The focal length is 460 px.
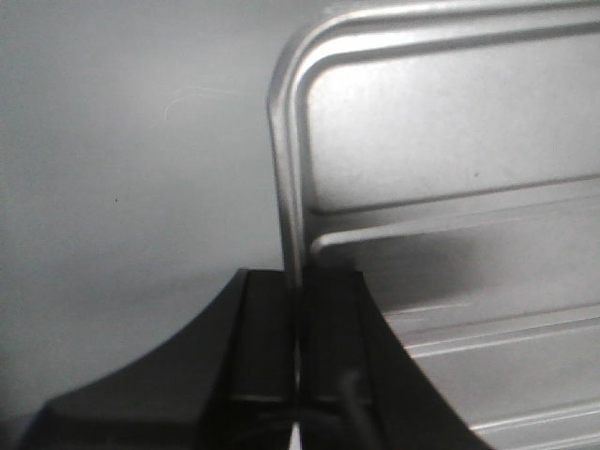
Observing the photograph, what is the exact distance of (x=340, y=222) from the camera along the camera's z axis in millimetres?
120

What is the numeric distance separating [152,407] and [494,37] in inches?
4.36

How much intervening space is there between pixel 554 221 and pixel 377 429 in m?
0.089

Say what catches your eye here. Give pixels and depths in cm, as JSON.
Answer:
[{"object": "silver tray", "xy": [440, 141], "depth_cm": 11.5}]

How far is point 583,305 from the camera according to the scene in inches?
5.48

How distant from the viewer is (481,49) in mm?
117

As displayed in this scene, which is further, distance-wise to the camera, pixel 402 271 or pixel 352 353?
pixel 402 271

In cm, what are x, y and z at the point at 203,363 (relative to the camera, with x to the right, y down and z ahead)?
(-1.4, 2.5, 7.4)

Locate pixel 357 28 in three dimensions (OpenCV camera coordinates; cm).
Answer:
(1.6, -4.1, 10.8)

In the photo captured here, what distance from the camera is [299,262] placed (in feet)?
0.374

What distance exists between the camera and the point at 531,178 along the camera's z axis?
12.1cm

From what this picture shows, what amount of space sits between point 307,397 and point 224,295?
0.033 m

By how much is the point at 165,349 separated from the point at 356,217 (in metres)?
0.060

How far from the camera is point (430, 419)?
6.6 cm

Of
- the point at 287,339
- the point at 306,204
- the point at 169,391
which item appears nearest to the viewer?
the point at 169,391

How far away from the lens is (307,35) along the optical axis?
0.354 feet

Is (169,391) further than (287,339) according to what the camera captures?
No

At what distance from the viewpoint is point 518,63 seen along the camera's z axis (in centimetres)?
11.9
